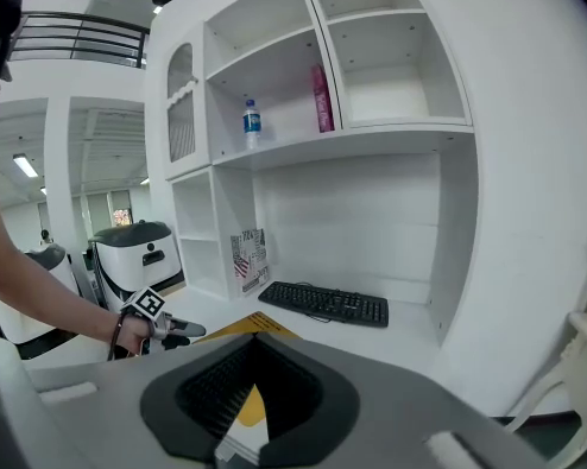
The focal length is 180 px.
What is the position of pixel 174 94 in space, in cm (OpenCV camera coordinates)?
(-45.1, -58.5, 52.7)

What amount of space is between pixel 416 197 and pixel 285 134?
52.0 centimetres

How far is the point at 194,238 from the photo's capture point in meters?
0.640

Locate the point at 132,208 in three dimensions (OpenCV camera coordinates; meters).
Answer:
(-5.751, -1.076, 4.918)

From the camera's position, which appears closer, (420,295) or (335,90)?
(335,90)

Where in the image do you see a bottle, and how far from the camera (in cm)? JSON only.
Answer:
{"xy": [251, 121], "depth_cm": 57.2}

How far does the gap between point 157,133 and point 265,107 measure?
1.224 m

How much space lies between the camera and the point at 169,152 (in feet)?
1.969

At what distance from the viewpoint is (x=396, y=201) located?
1.938ft

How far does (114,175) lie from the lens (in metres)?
3.256

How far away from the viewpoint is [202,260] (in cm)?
80.5

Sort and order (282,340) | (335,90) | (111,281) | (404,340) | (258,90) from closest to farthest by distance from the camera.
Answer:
(282,340) < (335,90) < (404,340) < (258,90) < (111,281)

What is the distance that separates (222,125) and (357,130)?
1.530 ft

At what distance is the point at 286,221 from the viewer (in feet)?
2.580

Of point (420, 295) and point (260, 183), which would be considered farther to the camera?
point (260, 183)

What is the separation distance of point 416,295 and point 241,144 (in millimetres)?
881

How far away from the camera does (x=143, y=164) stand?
3.329 m

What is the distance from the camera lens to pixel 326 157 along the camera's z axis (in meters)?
0.616
